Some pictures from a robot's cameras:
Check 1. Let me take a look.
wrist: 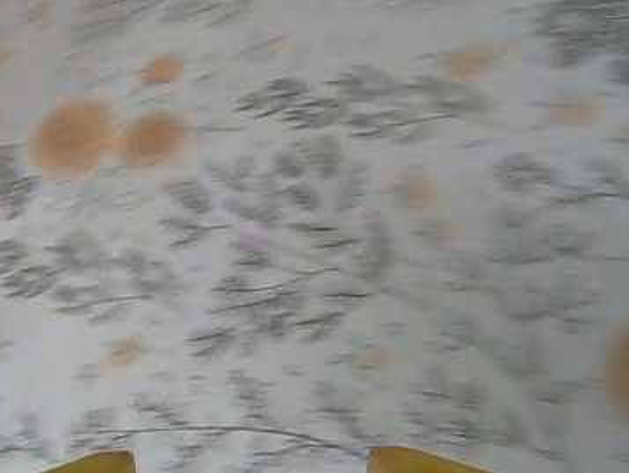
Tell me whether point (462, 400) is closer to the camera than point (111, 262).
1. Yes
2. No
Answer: 1.
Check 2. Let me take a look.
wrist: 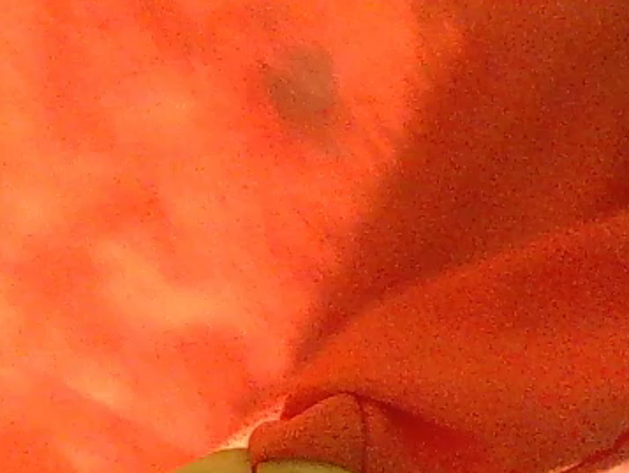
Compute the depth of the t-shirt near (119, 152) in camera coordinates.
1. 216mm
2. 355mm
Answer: 1.
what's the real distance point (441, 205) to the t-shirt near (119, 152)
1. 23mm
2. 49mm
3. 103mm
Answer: 3.
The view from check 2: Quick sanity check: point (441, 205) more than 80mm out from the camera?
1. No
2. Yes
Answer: 2.
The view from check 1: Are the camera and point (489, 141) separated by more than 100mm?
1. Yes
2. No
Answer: 1.
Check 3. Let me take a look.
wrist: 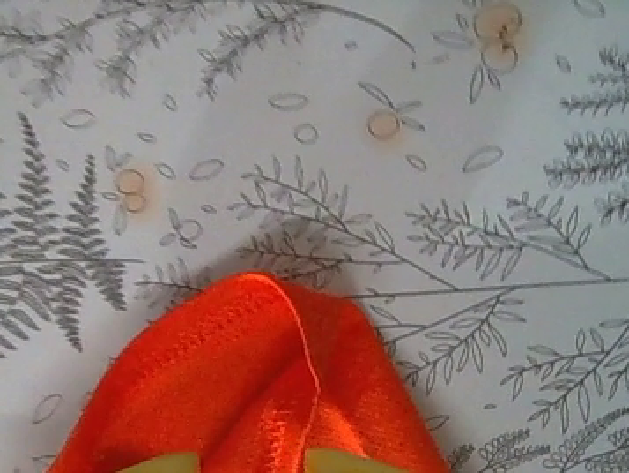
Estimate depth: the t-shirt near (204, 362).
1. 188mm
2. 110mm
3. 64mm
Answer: 1.
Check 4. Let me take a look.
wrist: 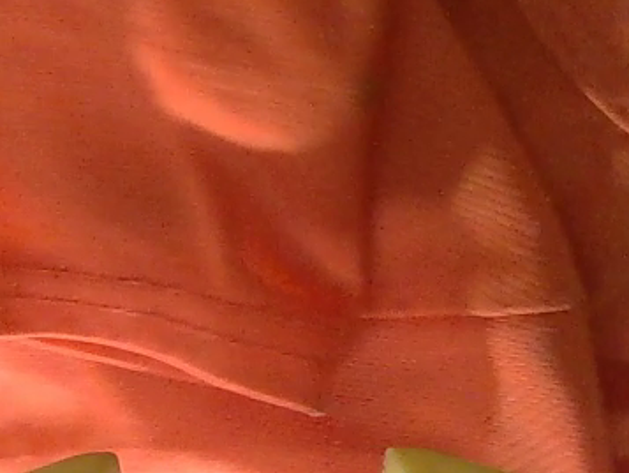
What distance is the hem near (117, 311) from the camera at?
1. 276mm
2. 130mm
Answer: 2.
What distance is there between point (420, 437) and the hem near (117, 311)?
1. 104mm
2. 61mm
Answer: 2.
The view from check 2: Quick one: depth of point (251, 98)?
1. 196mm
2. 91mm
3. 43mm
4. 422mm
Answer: 1.
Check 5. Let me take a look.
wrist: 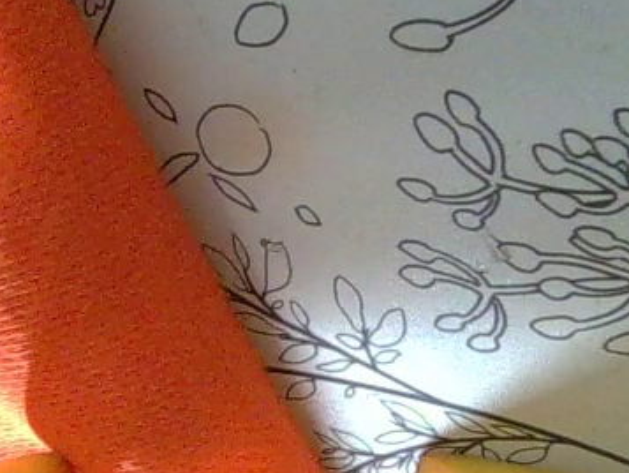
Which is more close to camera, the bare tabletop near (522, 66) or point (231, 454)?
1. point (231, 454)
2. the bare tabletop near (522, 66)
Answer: 2.
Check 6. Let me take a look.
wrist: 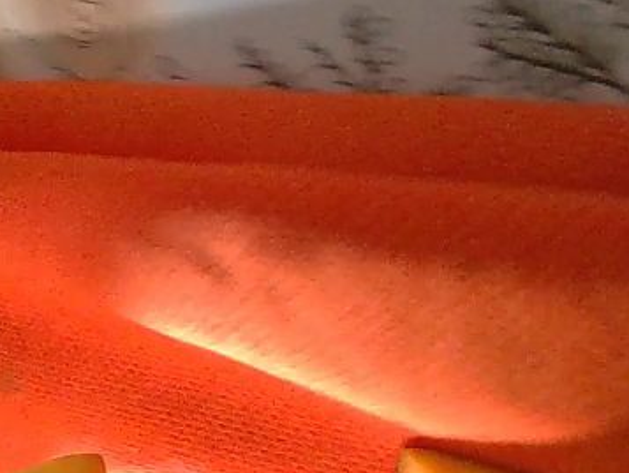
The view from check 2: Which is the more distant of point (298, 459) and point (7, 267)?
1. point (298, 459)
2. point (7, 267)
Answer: 2.
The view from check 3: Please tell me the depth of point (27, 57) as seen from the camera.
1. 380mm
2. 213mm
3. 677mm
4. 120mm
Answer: 2.
